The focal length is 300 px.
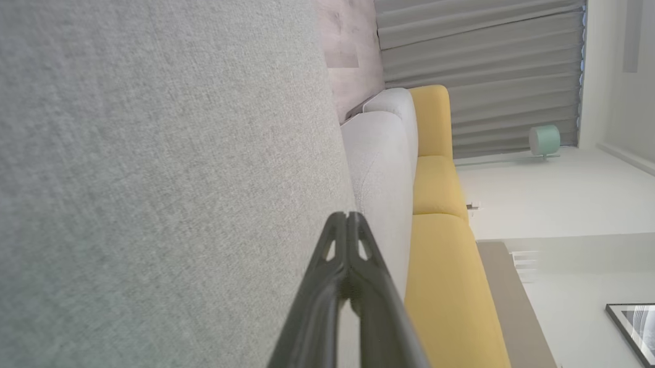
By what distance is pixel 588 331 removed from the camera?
135.6 cm

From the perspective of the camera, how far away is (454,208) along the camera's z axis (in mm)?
1738

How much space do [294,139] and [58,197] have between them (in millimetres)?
159

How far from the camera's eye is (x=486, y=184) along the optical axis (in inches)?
105.86

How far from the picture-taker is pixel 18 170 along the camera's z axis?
0.086m

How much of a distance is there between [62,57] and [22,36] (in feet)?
0.035

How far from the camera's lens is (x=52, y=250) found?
91 millimetres

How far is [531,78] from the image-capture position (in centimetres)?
309.6

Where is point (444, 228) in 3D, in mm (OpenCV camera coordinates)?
(612, 231, 1544)

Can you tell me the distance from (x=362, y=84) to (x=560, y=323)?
1.948 m

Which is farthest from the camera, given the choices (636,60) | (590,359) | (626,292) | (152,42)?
(636,60)

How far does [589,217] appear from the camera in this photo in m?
1.853

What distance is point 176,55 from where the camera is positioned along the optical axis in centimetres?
14.0

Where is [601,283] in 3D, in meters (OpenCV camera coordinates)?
(1.609, 0.585, 1.618)

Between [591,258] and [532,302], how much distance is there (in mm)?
515

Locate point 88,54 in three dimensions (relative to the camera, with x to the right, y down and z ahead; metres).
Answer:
(-0.081, -0.044, 0.106)

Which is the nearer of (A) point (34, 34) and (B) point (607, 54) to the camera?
(A) point (34, 34)

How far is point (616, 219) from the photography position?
5.824 ft

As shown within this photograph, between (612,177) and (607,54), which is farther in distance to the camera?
(607,54)

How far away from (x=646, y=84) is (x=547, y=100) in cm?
84.1

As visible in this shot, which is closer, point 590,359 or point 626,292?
point 590,359

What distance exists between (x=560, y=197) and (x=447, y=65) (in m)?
1.842

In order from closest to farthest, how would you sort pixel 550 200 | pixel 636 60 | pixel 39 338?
pixel 39 338
pixel 550 200
pixel 636 60
